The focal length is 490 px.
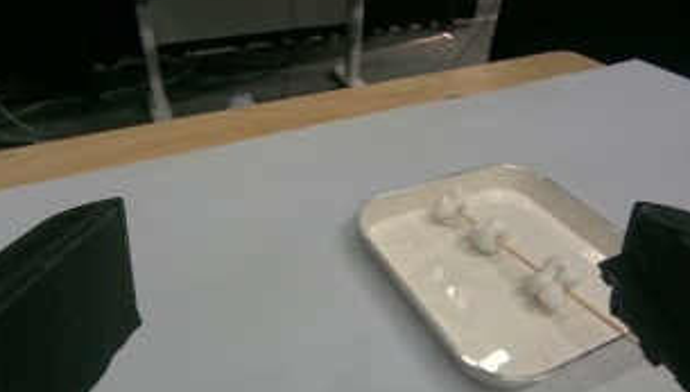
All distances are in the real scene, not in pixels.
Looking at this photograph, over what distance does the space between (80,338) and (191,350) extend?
0.614 feet

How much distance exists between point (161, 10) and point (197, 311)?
1519 mm

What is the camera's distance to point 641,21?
988 millimetres

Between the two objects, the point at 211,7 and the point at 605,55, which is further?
the point at 211,7

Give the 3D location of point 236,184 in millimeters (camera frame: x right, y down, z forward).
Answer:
(-81, -8, 363)

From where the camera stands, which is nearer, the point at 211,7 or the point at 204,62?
the point at 211,7

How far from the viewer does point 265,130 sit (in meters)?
0.469

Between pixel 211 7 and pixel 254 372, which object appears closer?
pixel 254 372

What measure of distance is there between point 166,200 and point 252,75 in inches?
67.88

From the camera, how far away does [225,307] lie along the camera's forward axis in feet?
0.888

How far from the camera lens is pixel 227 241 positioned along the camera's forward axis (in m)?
0.315

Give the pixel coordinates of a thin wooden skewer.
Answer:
(611, 320)

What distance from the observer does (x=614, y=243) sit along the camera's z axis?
1.030 ft

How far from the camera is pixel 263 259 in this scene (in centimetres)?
30.3

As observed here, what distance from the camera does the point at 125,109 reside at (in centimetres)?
172.1

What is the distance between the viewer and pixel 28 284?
62mm

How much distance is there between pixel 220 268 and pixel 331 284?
6.8cm

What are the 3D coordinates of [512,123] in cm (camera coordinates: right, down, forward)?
(15.5, -6.7, 46.3)
